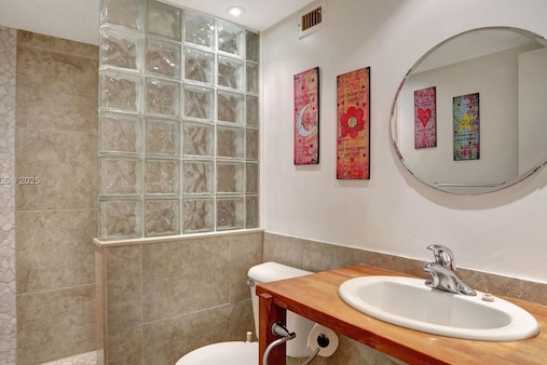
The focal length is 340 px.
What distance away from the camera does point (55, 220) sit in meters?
2.19

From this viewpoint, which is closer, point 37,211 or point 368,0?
point 368,0

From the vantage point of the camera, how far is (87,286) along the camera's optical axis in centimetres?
230

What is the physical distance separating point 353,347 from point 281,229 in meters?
0.76

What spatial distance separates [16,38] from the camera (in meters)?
2.06

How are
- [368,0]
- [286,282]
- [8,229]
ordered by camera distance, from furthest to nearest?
[8,229] > [368,0] > [286,282]

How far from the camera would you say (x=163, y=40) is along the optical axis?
6.07 ft

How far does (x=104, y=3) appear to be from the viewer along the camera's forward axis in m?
1.67

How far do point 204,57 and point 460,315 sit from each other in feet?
5.85

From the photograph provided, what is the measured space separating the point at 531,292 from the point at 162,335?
5.32 ft

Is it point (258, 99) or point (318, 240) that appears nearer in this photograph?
point (318, 240)

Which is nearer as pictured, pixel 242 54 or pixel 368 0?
pixel 368 0

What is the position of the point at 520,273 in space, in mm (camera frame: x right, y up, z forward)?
(806, -300, 1189)

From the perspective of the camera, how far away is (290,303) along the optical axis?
118cm

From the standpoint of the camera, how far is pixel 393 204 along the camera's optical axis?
5.02 feet

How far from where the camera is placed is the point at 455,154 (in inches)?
52.6

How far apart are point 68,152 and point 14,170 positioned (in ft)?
1.08

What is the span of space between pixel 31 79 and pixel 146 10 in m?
0.98

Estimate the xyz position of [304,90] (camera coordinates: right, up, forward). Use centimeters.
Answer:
(17, 51, 192)

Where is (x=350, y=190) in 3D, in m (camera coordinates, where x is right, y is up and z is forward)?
(0.37, -0.04, 1.71)

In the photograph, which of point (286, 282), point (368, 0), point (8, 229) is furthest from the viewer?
point (8, 229)

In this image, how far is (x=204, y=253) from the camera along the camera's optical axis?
196 centimetres

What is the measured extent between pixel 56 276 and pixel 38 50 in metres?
1.51
